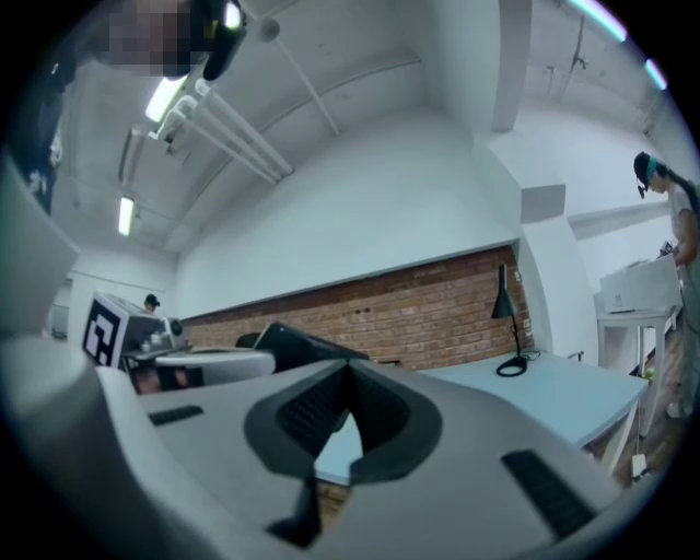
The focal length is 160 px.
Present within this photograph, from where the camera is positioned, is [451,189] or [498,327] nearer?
[498,327]

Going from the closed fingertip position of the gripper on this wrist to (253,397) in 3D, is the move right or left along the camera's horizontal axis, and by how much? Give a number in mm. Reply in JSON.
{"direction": "left", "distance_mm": 33}

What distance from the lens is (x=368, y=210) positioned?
1.087 m

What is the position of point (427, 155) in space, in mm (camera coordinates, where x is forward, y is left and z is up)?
(993, -560, 937)

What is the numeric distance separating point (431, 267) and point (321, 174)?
1247mm

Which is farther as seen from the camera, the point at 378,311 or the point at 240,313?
the point at 240,313

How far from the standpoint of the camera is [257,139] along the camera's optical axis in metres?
1.112

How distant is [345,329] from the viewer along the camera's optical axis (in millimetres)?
1133

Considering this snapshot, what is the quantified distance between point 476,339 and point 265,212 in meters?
2.115

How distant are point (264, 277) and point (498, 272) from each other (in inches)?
70.00

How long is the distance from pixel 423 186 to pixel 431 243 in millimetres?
424

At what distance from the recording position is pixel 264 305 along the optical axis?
1480mm

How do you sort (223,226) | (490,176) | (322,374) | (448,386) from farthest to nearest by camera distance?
(223,226), (490,176), (322,374), (448,386)

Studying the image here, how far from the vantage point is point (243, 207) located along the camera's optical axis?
1781 mm

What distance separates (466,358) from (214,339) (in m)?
2.750

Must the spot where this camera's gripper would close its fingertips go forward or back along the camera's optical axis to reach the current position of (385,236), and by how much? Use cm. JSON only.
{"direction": "forward", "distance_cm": 89.9}

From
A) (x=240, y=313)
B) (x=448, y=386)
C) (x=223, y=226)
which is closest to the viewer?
(x=448, y=386)

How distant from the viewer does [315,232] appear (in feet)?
4.011

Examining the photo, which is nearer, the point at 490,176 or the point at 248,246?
the point at 490,176

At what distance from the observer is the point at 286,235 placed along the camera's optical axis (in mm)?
1344

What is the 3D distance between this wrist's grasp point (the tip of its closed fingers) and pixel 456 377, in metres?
0.889

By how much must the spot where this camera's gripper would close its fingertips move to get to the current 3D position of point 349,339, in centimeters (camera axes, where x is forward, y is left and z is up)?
(100.2, 1.3, -36.0)

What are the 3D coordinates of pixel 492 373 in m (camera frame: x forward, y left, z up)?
(0.575, -0.667, -0.442)

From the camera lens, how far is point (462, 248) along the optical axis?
822mm

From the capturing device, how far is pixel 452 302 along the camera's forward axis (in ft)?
2.989

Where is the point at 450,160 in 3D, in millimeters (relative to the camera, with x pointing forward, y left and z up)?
(922, -704, 869)

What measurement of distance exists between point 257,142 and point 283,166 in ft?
1.219
